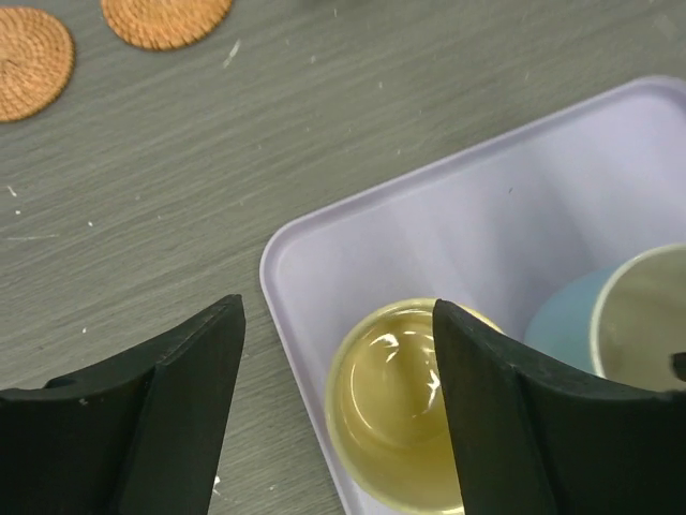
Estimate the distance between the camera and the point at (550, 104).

Somewhere near 288 millimeters.

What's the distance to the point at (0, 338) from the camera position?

About 275 millimeters from the camera.

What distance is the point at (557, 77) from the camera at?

It's roughly 292 millimeters from the lens.

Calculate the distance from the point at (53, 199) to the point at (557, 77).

Roughly 366 millimeters in a straight line.

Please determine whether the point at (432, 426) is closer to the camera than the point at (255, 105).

Yes

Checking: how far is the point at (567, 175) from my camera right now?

I'd say 274 millimeters.

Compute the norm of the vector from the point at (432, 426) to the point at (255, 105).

Looks like 240 millimeters.

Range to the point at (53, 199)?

Looks like 294 millimeters.

